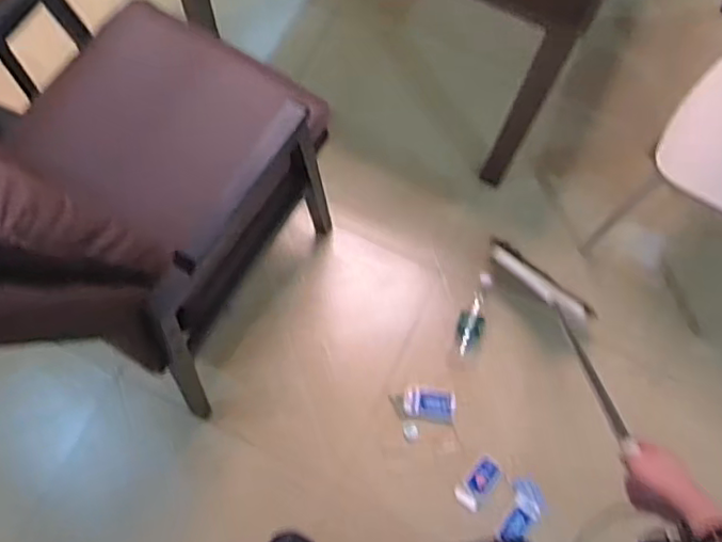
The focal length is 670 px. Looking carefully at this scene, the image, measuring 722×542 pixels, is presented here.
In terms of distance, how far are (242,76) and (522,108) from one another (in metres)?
0.631

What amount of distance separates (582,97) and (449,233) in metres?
0.559

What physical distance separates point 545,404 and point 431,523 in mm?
414

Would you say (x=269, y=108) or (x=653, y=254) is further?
(x=653, y=254)

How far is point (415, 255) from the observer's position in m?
1.768

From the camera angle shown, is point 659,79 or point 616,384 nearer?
point 616,384

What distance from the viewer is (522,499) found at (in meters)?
1.611

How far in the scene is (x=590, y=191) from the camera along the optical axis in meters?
1.915

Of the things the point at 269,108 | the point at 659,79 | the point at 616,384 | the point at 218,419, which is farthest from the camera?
the point at 659,79

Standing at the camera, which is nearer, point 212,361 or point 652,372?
point 212,361

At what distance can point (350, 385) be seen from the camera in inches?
66.63

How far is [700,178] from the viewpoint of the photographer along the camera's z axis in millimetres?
1443

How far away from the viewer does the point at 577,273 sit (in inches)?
73.36

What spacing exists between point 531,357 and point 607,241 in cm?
41.3

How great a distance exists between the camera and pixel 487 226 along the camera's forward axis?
6.116 feet

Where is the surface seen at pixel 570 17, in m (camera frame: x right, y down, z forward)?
(0.383, -0.464, 1.232)

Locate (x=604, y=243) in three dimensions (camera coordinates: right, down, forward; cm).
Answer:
(67.3, -7.5, 186.3)

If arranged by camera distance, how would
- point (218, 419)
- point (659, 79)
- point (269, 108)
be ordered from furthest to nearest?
point (659, 79) > point (218, 419) > point (269, 108)

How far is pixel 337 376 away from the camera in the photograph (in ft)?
5.567

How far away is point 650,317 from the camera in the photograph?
1875mm

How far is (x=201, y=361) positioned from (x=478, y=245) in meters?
0.768

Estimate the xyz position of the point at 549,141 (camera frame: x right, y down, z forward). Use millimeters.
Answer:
(551, -378, 1962)

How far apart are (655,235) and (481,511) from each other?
910 mm
